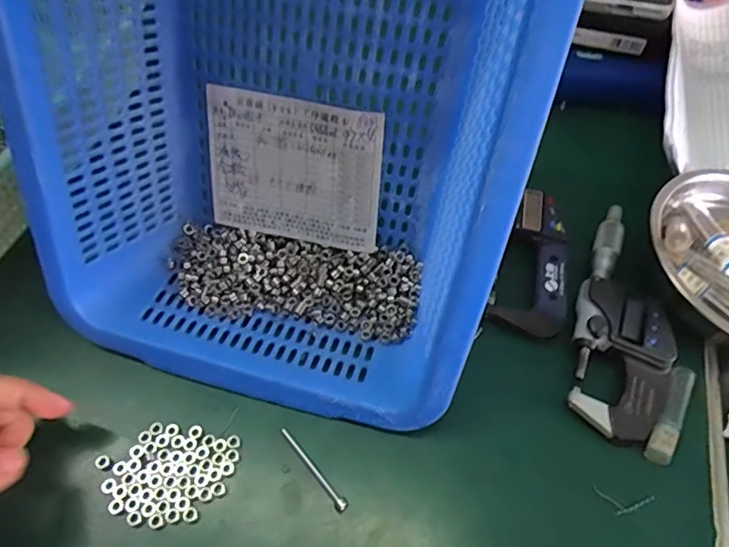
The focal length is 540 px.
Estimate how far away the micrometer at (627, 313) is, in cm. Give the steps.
Edges: (621, 206), (600, 432)
Real span ≈ 14.0 cm
Apparent span = √((621 − 600)² + (432 − 206)²) = 227 px
Depth = focal length × real span ÷ apparent span = 540 × 14.0 ÷ 227 = 33.3 cm
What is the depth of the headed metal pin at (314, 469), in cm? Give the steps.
Edges: (282, 427), (345, 510)
Real span ≈ 5.7 cm
Apparent span = √((345 − 282)² + (510 − 427)²) = 104 px
Depth = focal length × real span ÷ apparent span = 540 × 5.7 ÷ 104 = 29.6 cm
